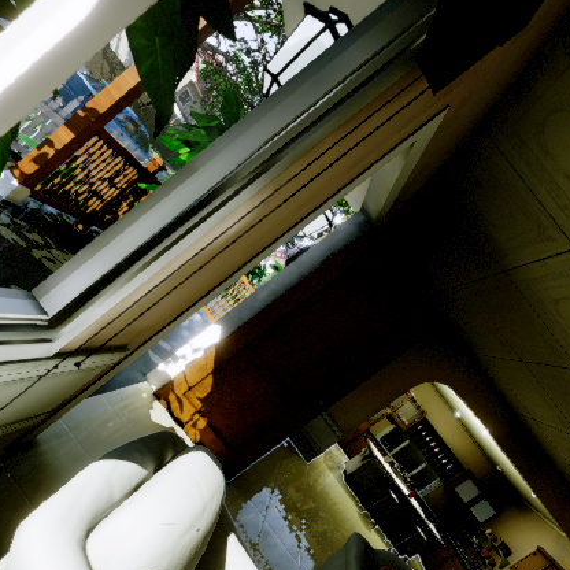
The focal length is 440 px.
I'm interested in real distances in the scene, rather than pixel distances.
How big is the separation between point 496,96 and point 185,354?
101 inches

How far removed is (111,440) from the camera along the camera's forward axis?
240 centimetres

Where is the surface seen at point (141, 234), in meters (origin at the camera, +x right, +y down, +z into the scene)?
(-0.34, -0.11, 1.05)

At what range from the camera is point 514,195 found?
9.40ft

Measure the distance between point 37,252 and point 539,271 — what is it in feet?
12.0

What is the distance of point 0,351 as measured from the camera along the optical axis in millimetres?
941

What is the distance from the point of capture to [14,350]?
982 millimetres

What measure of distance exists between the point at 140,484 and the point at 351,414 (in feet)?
18.4

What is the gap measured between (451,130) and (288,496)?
376cm

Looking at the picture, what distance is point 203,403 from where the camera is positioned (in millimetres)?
3343

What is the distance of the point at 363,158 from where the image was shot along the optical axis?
1645 millimetres

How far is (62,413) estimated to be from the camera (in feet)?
6.07

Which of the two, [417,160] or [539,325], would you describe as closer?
[417,160]

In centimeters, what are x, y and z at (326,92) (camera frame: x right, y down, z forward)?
(9, -42, 105)

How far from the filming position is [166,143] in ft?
15.0

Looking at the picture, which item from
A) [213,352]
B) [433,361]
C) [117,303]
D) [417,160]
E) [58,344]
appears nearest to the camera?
[58,344]

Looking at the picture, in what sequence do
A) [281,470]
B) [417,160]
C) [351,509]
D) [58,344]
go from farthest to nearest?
[351,509], [281,470], [417,160], [58,344]

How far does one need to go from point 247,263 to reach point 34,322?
2.95ft

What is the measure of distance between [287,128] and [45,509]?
93cm

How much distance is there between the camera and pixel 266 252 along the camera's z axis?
1838mm

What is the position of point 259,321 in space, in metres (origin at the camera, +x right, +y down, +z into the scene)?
(-0.19, 0.29, 3.32)

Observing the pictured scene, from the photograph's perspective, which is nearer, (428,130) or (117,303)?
(117,303)

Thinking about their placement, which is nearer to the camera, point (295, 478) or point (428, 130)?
point (428, 130)
